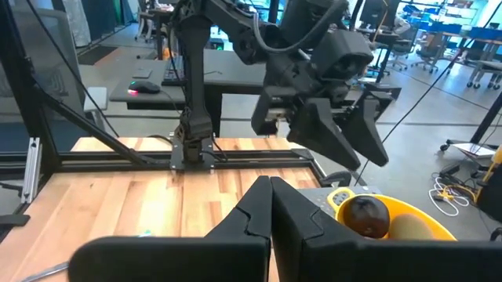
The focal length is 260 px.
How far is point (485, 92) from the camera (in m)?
5.00
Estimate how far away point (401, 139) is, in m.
3.06
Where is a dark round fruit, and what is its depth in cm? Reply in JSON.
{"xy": [366, 217], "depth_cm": 32.2}
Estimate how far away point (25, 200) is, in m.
0.58
